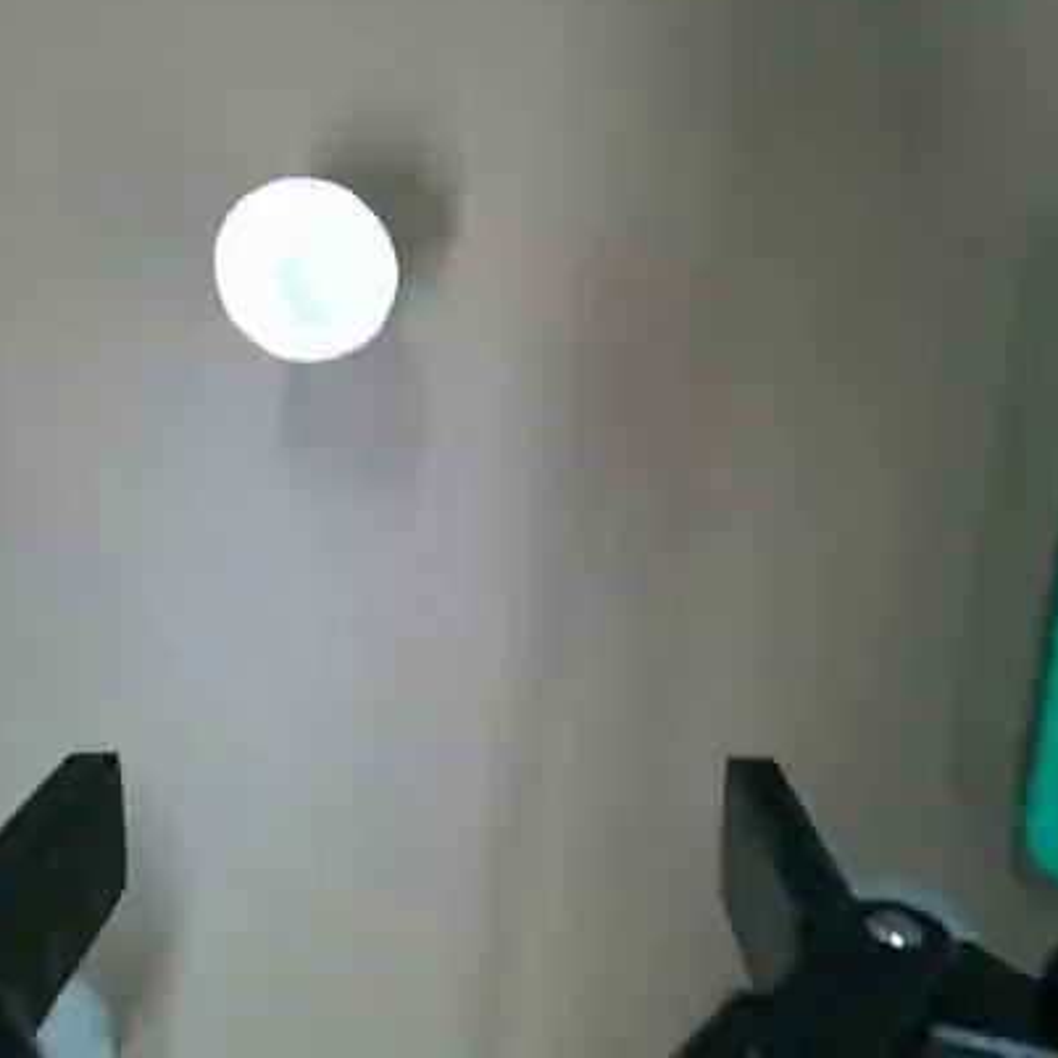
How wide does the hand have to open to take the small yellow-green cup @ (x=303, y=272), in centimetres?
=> Approx. 7.7 cm.
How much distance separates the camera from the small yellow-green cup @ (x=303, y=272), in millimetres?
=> Approx. 423 mm.
